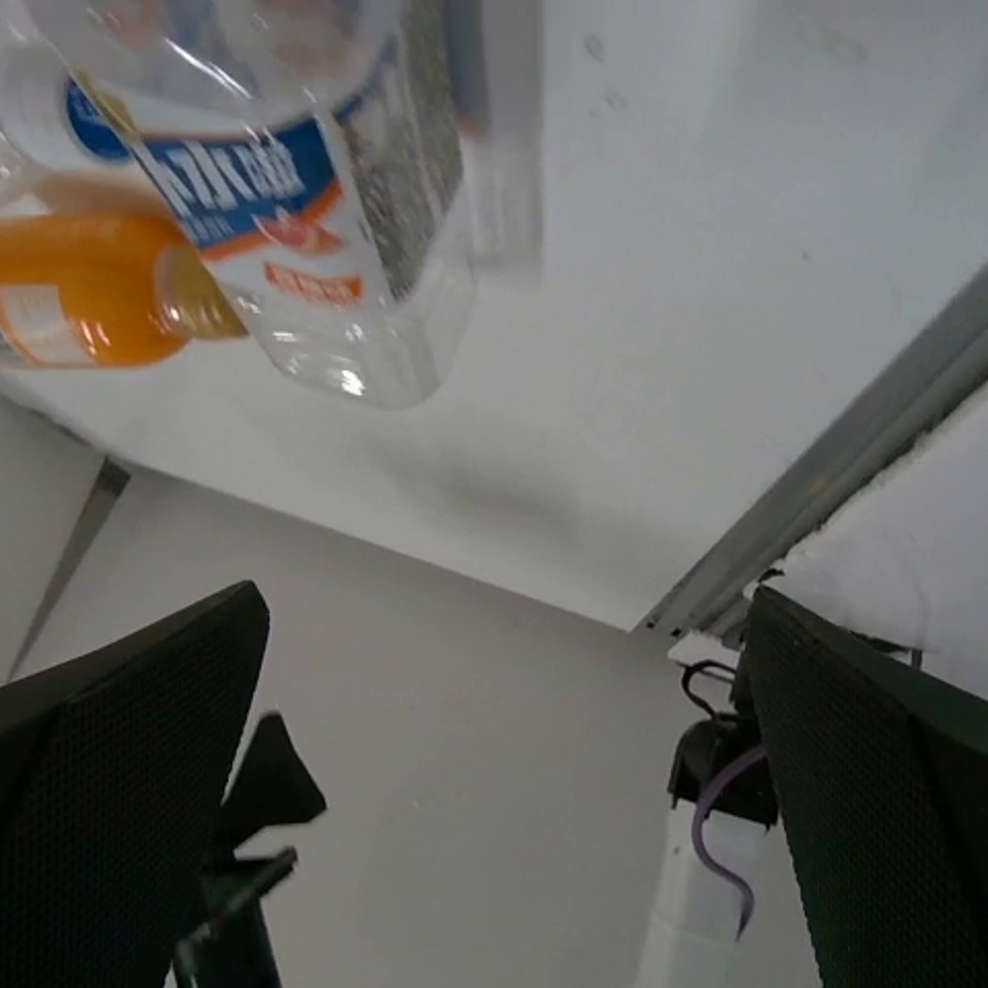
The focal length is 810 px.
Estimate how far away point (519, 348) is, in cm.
33.3
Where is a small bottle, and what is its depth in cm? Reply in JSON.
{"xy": [48, 293], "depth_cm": 31.1}
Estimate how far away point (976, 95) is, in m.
0.158
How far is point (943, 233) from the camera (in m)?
0.196
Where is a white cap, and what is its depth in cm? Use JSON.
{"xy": [48, 118], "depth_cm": 20.6}
